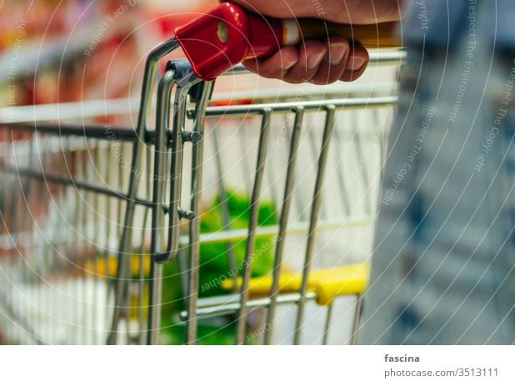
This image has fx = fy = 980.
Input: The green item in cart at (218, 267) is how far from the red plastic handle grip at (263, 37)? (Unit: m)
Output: 0.527 meters
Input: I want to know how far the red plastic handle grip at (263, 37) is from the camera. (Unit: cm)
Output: 88.4 centimeters
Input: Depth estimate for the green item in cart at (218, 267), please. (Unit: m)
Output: 1.333 meters
